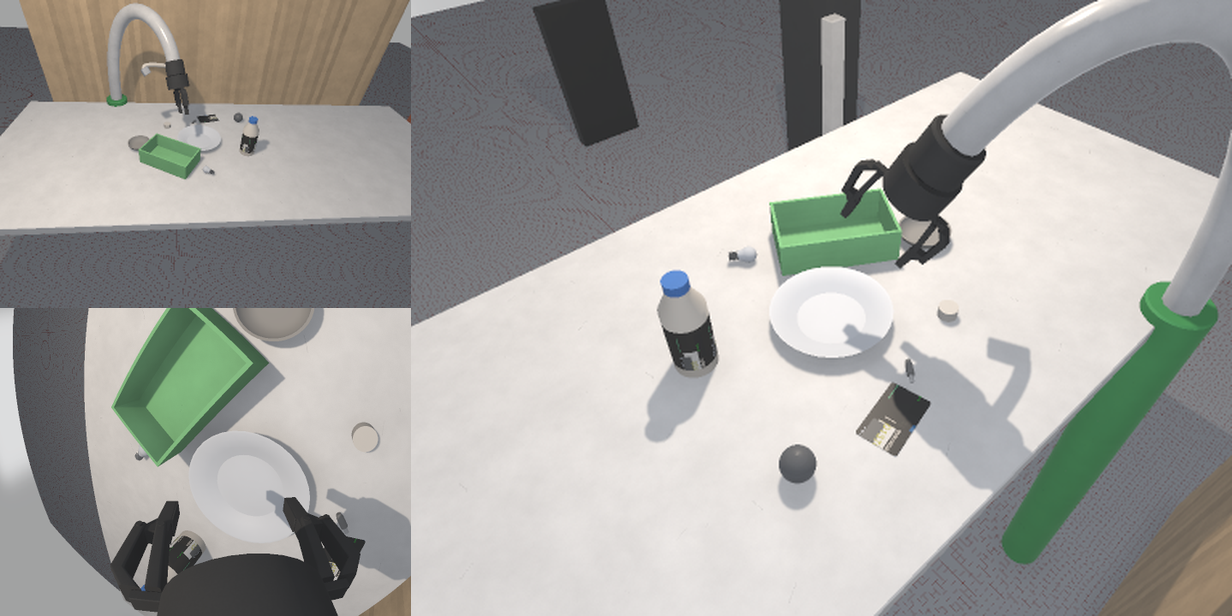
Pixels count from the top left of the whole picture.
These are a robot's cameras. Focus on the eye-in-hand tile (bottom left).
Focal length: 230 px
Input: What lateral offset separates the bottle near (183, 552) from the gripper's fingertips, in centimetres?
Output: 6.7 cm left
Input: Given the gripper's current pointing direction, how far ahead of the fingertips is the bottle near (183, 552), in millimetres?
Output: 126 mm
